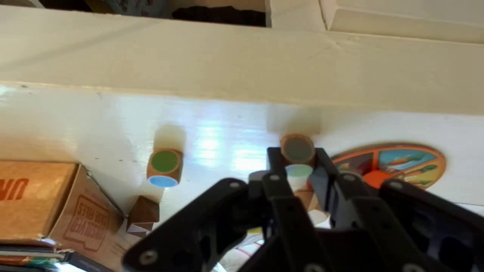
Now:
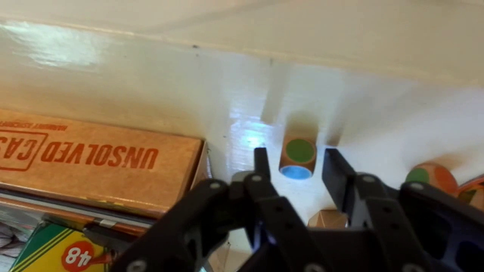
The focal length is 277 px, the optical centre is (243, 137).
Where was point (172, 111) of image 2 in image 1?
[34, 141]
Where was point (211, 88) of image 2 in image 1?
[59, 119]
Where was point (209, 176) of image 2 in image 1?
[103, 195]
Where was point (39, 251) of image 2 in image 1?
out of view
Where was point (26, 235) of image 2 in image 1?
out of view
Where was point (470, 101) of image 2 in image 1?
[270, 114]
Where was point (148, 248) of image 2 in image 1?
on the gripper
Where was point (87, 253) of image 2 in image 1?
out of view
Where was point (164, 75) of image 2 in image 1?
[8, 111]
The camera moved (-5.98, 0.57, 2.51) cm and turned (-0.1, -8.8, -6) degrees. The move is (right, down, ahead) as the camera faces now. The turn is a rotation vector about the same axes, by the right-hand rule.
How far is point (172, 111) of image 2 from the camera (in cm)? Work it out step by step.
Same point in image 1: (34, 141)
Lens distortion: small
With the camera's turn undone = (34, 141) rotated by (0.1, 8.8, 6) degrees = (95, 122)
Disparity in x = 95 − 172 = -77 px
Pixels from centre = 95 − 243 = -148 px
Depth = (focal length × move right − pixels from centre × move ahead) ÷ disparity = (277 × (-5.98) − (-148) × 2.51) ÷ (-77) = (-1656.46 − (-371.48)) ÷ (-77) = -1284.98 ÷ (-77) = 16.7 cm
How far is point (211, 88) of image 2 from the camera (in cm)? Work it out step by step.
Same point in image 1: (59, 119)
Lens distortion: small
With the camera's turn undone = (59, 119) rotated by (0.1, 8.8, 6) degrees = (118, 105)
Disparity in x = 118 − 211 = -93 px
Pixels from centre = 118 − 243 = -125 px
Depth = (focal length × move right − pixels from centre × move ahead) ÷ disparity = (277 × (-5.98) − (-125) × 2.51) ÷ (-93) = (-1656.46 − (-313.75)) ÷ (-93) = -1342.71 ÷ (-93) = 14.4 cm
